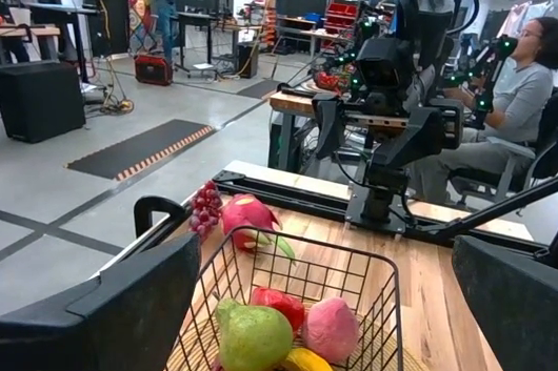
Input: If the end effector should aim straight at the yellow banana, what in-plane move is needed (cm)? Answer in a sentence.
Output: Lining the jaws up with the yellow banana requires a translation of 0.9 centimetres to the left and 25.3 centimetres down.
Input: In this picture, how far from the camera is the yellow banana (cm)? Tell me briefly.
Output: The depth at the yellow banana is 37.6 centimetres.
